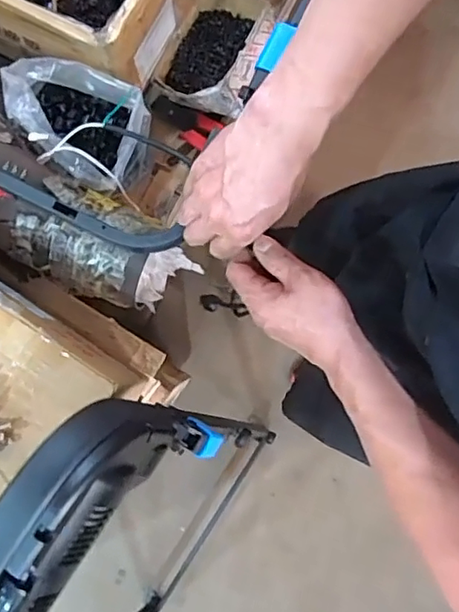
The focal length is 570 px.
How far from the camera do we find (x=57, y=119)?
2.320 ft

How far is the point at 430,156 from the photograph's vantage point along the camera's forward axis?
56.44 inches

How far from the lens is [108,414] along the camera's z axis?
434 millimetres

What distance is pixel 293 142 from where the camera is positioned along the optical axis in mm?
424

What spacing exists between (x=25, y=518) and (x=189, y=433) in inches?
7.96

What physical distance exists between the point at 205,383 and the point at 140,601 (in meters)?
0.507

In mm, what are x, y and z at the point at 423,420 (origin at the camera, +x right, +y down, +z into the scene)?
(150, 86, 474)

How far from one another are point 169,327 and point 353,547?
0.664 meters

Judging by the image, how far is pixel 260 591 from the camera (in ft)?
4.564

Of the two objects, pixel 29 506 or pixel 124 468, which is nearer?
pixel 29 506

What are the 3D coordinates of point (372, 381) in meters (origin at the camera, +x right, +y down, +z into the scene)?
(0.115, 0.058, 0.490)

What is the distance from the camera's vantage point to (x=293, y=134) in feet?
1.379

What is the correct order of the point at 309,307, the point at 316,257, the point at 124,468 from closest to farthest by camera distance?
the point at 124,468 → the point at 309,307 → the point at 316,257

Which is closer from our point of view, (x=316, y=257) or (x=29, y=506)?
(x=29, y=506)

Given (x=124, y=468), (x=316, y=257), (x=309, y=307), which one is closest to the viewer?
(x=124, y=468)

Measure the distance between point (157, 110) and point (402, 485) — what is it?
2.010 ft

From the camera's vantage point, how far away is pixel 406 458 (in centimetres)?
45.9

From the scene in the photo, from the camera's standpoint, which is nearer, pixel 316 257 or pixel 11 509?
pixel 11 509

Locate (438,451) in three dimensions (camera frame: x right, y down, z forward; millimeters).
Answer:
(153, 105, 454)

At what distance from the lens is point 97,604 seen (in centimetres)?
131.8

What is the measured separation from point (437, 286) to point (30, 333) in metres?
0.342

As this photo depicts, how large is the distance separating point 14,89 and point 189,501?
106.9cm

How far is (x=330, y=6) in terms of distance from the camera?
37.0 centimetres
